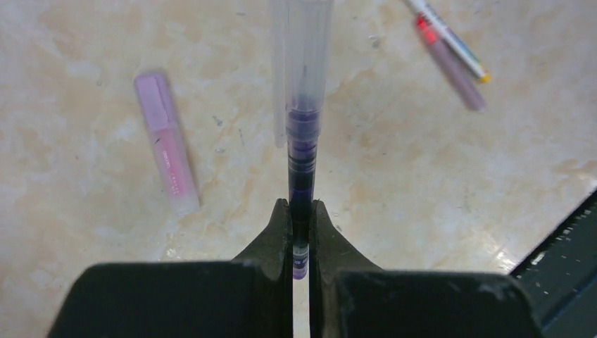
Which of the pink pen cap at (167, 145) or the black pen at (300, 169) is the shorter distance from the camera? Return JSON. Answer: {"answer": "black pen"}
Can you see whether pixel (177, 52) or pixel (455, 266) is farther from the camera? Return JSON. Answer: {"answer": "pixel (455, 266)"}
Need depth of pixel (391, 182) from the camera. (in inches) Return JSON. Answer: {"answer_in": 11.2}
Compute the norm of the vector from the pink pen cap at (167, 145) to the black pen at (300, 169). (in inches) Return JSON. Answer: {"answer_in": 7.0}
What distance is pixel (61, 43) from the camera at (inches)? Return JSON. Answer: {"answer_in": 9.4}
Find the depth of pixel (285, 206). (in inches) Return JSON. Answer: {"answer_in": 5.2}
